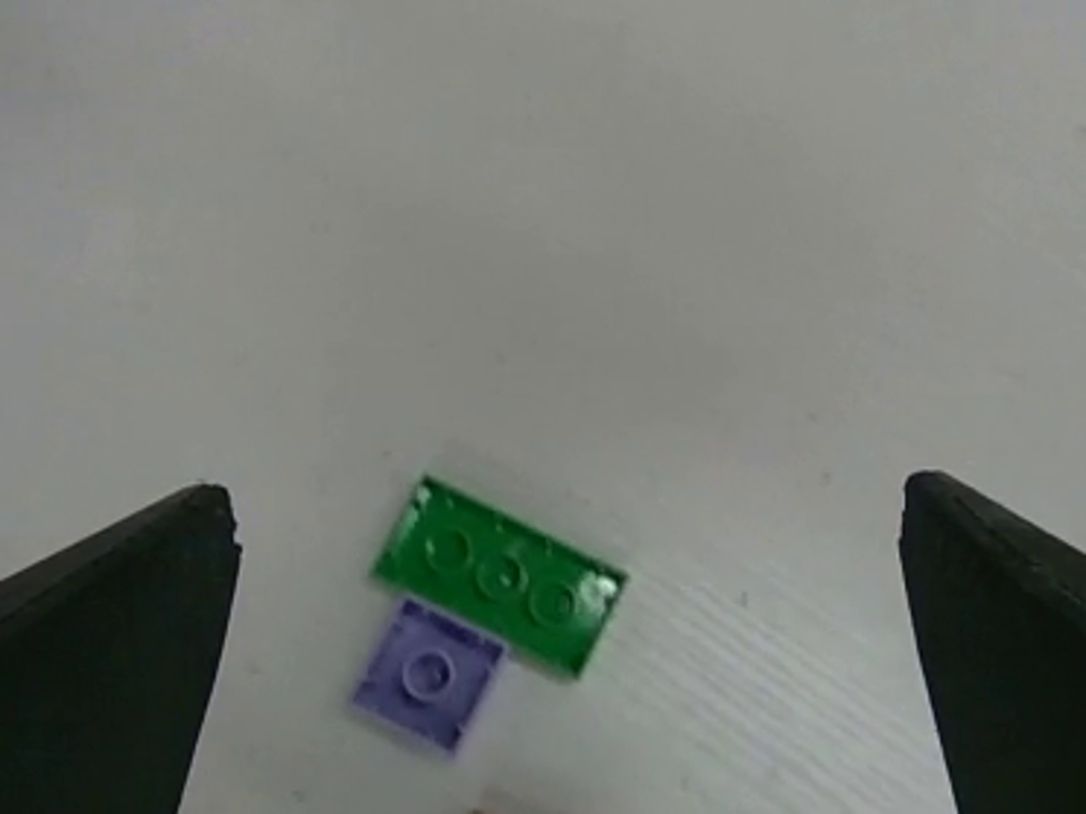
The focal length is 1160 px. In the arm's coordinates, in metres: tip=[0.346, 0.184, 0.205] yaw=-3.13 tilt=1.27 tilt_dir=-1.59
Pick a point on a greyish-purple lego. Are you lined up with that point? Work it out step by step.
Greyish-purple lego: at (430, 675)
Going straight down, the gripper lands at: (533, 681)
Error right in the picture ≈ -0.028 m
Error up in the picture ≈ 0.000 m
Picture right, in the arm's axes = (cos(yaw), sin(yaw)) = (cos(-3.13), sin(-3.13)) = (-1.000, -0.012)
Picture up, in the arm's axes = (-sin(yaw), cos(yaw)) = (0.012, -1.000)
Move = error right × picture right + error up × picture up = -0.028 × (-1.000, -0.012) + 0.000 × (0.012, -1.000) = (0.028, 0.000) m
Goal = tip + move = (0.346, 0.184) + (0.028, 0.000) = (0.374, 0.184) m
Distance to move = √(0.028² + 0.000²) = 0.028 m
Lined up (within 0.02 m)? 0.028 ≥ 0.02, so no
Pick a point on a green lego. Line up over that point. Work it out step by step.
Green lego: at (468, 558)
Going straight down, the gripper lands at: (533, 681)
Error right in the picture ≈ -0.019 m
Error up in the picture ≈ 0.031 m
Picture right, in the arm's axes = (cos(yaw), sin(yaw)) = (cos(-3.13), sin(-3.13)) = (-1.000, -0.012)
Picture up, in the arm's axes = (-sin(yaw), cos(yaw)) = (0.012, -1.000)
Move = error right × picture right + error up × picture up = -0.019 × (-1.000, -0.012) + 0.031 × (0.012, -1.000) = (0.019, -0.031) m
Goal = tip + move = (0.346, 0.184) + (0.019, -0.031) = (0.365, 0.153) m
Distance to move = √(0.019² + (-0.031)²) = 0.036 m
Already lined up (within 0.02 m)? 0.036 ≥ 0.02, so no
